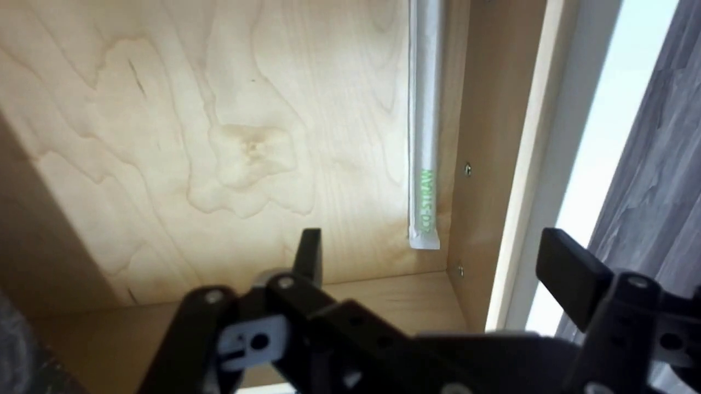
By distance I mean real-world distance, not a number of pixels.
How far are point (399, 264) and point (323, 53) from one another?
0.173 meters

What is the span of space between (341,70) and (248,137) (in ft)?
0.231

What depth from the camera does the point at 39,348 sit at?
16.6cm

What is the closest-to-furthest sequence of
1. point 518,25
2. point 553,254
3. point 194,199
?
point 553,254
point 518,25
point 194,199

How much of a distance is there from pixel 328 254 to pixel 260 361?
7.53 inches

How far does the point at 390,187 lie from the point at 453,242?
65mm

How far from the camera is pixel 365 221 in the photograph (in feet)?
0.956

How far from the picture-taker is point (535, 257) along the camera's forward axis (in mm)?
198

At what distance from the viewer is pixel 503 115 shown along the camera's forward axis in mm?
193

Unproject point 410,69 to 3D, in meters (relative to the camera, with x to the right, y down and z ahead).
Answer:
(0.033, -0.074, 0.229)

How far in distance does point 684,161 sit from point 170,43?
1347 millimetres

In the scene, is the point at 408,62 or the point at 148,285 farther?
the point at 148,285

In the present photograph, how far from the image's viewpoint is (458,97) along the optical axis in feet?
0.788

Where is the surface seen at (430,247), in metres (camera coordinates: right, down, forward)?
(0.058, 0.036, 0.299)

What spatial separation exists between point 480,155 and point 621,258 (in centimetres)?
136.8

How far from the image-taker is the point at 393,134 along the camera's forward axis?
25.3 centimetres

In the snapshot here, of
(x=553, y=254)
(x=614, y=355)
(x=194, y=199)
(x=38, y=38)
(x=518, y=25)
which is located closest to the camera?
(x=614, y=355)

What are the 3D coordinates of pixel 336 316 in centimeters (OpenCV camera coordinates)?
(-0.4, 2.7, 9.2)

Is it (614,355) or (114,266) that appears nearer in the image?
(614,355)

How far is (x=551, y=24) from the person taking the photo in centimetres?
14.9

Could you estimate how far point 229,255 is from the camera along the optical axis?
0.298 m

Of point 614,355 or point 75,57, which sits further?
point 75,57

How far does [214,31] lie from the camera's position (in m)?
0.209
